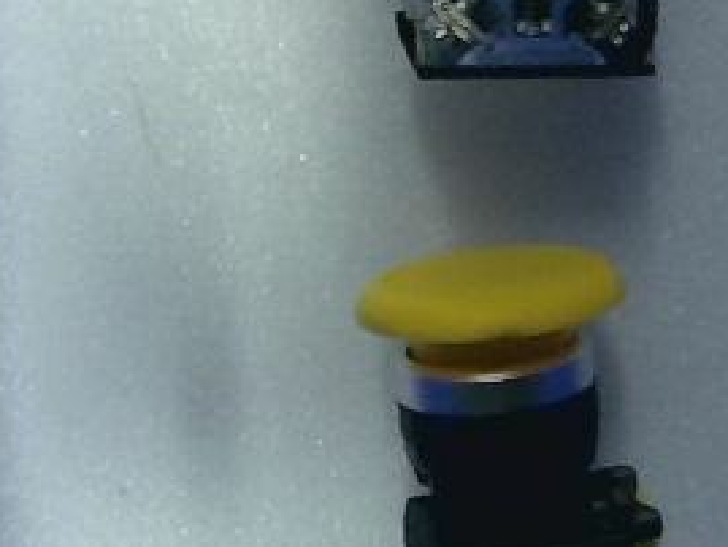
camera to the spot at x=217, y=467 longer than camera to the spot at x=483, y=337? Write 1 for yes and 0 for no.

1

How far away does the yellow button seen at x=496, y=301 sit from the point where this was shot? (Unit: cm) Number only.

18.2

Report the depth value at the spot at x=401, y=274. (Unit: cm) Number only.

19.9

